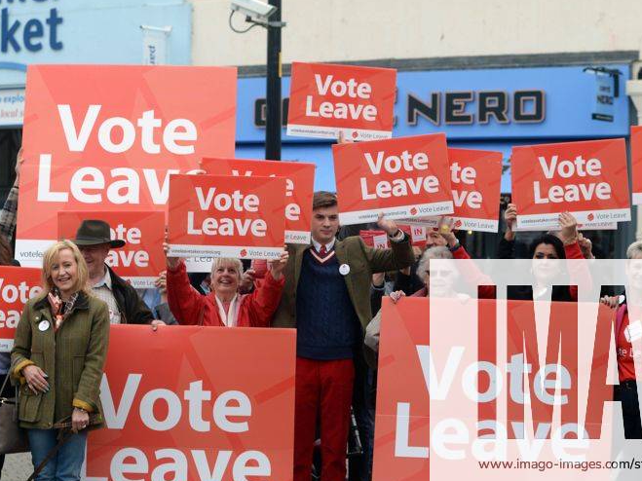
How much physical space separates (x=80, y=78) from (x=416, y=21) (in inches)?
446

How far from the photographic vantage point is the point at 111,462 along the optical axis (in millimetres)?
7364

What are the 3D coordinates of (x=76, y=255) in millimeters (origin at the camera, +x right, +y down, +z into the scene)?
(-1386, 86, 7118)

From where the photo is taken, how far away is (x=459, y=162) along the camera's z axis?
30.0 ft

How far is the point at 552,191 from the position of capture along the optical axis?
876cm

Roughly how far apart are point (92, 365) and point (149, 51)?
14.8 meters

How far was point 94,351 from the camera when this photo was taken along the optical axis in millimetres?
6979

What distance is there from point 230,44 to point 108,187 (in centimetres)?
1242

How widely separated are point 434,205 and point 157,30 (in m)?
14.1

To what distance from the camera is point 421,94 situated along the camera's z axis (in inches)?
773

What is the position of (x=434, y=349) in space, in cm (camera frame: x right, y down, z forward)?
(68, 65, 750)

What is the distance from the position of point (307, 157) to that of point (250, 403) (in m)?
12.8

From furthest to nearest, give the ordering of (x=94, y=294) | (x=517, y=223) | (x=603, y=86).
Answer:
(x=603, y=86)
(x=517, y=223)
(x=94, y=294)

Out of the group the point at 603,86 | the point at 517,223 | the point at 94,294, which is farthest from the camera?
the point at 603,86

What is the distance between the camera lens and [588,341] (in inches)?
295

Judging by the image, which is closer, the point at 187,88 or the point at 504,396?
the point at 504,396

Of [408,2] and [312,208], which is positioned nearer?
[312,208]

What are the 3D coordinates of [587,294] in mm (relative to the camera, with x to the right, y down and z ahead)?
(1686, 341, 7897)

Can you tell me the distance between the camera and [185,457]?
735cm

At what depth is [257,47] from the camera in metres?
21.1

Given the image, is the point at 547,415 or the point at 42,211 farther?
the point at 42,211

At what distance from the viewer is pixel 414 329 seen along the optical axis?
297 inches

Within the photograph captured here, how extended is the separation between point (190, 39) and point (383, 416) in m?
15.0
